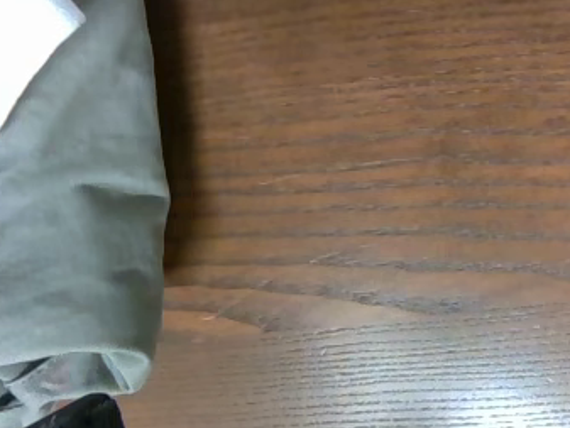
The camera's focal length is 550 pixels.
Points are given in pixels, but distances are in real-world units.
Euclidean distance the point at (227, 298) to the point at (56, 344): 3.5 inches.
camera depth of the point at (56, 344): 7.4 inches.
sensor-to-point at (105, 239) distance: 7.9 inches.
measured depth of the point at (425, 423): 9.8 inches.
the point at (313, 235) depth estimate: 9.9 inches.
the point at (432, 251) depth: 9.4 inches.
